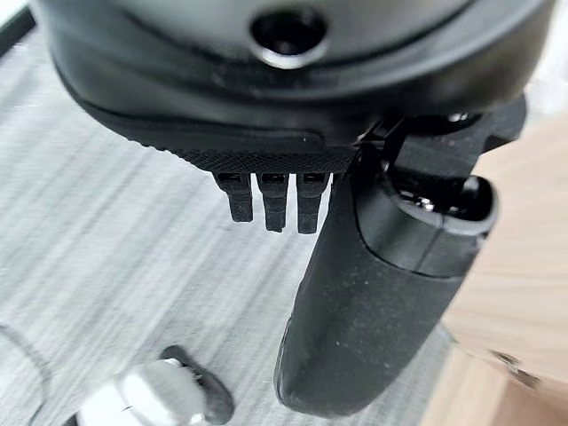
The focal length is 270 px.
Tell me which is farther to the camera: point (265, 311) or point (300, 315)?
point (265, 311)

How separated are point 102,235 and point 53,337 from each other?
0.642 feet

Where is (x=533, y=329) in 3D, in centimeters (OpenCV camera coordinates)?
(37.8, 16.9, 42.9)

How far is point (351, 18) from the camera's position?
42 mm

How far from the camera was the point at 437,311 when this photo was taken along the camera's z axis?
0.227ft

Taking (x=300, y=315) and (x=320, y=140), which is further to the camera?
(x=300, y=315)

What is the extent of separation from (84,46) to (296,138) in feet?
0.130

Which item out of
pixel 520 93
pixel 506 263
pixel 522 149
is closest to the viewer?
pixel 520 93

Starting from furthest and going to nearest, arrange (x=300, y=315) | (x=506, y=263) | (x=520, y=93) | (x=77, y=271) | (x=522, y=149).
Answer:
(x=77, y=271) > (x=506, y=263) > (x=522, y=149) > (x=300, y=315) > (x=520, y=93)

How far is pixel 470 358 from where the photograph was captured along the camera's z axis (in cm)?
60.6

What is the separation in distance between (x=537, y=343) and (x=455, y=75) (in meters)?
0.584

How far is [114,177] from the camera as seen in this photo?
1.761ft

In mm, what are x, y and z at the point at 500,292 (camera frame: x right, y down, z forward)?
(331, 112, 438)

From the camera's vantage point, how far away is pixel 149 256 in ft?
1.751

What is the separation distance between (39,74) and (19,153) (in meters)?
0.161

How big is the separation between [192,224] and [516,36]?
575 millimetres

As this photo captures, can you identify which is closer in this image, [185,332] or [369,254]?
[369,254]

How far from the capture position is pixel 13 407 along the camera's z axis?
0.452 meters

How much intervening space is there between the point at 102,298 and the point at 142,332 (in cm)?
9.7

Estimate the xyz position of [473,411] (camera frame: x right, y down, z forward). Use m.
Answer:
(0.384, 0.408, 0.585)

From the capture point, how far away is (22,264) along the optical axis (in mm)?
484

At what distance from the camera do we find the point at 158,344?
0.517m

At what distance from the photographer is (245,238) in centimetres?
57.9
